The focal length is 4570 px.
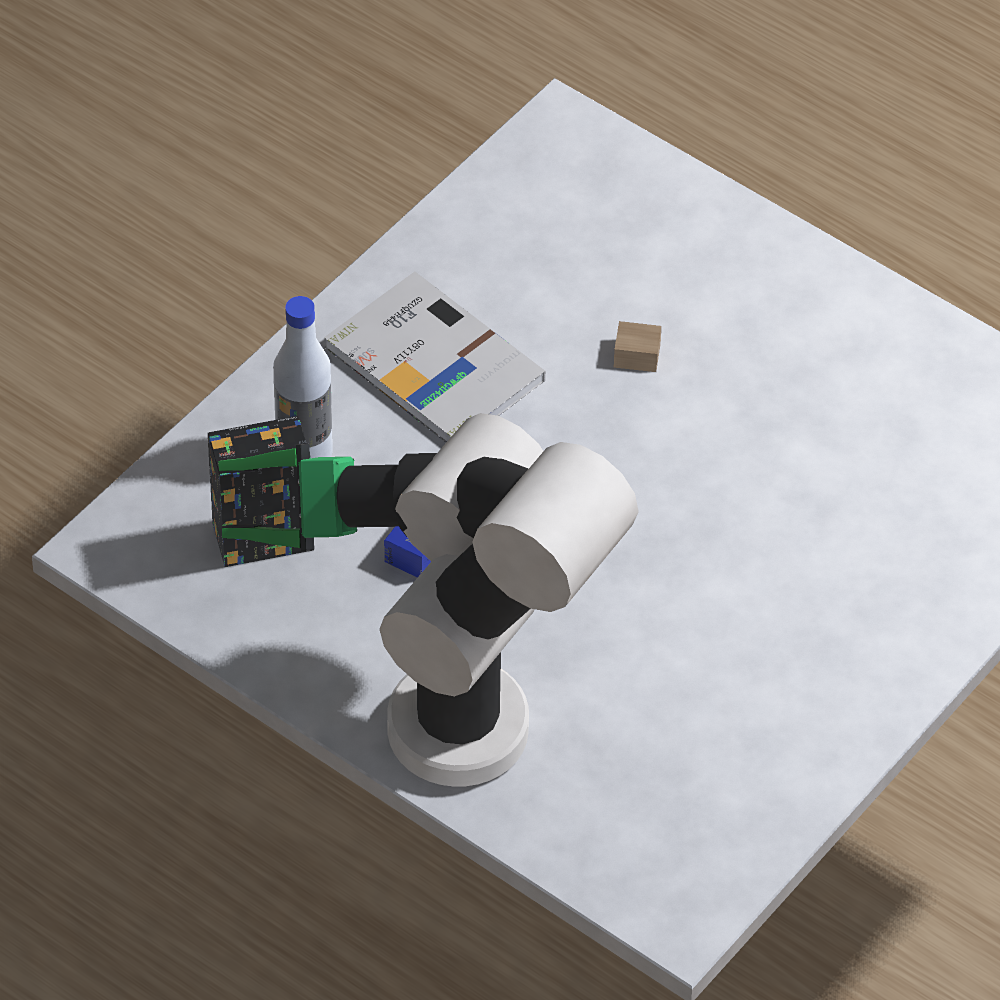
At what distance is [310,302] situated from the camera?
470.3 cm

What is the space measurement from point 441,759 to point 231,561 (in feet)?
1.153

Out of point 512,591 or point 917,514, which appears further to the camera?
point 917,514

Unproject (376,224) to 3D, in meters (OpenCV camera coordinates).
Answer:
(-0.165, -0.369, 6.112)

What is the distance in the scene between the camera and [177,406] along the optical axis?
19.378 ft

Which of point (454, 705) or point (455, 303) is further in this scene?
point (455, 303)

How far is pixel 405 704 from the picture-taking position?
15.171ft

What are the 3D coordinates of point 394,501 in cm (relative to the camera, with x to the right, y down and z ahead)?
(-10.4, 0.1, 448.8)

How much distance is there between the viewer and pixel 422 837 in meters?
5.485

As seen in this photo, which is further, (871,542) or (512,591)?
(871,542)

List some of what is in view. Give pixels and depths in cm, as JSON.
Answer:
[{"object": "box", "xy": [256, 489], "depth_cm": 469.0}, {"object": "bottle", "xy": [304, 378], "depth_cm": 474.7}]

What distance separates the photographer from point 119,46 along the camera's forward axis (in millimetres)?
6315

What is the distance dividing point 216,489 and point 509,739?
1.344 feet

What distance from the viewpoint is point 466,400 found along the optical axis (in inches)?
193.04

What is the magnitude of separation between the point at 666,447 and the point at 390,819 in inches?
32.14

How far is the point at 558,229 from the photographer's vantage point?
5085mm

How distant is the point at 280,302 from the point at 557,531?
1.847 m

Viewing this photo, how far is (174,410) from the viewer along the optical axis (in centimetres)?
590.2
